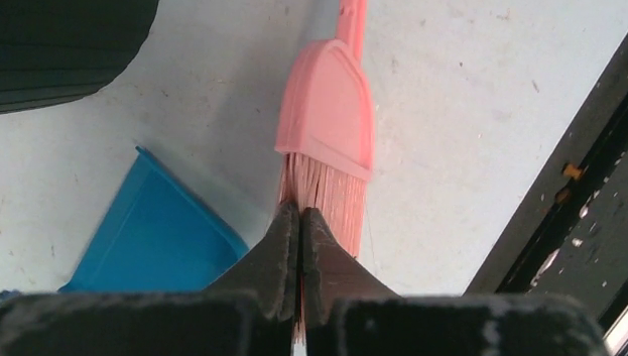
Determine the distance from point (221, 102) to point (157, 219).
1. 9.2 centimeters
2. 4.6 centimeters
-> 1
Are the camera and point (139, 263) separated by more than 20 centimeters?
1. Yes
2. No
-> 1
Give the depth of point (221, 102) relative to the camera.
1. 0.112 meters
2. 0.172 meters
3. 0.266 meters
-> 3
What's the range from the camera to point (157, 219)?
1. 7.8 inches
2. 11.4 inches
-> 2
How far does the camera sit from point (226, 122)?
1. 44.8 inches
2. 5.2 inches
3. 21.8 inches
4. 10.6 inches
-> 4
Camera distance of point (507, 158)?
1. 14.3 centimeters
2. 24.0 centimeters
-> 2
